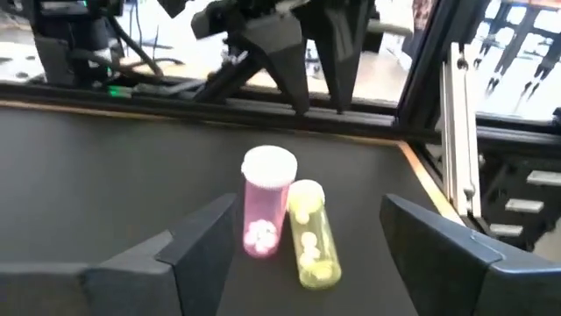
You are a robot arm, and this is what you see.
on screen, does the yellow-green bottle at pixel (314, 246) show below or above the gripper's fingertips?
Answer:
Below.
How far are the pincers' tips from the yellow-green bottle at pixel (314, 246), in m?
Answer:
About 0.060 m.
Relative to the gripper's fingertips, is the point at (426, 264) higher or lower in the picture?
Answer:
Lower.
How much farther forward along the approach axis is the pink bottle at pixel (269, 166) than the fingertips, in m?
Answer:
About 0.037 m.
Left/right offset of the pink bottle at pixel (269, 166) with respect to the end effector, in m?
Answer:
Left by 0.017 m.
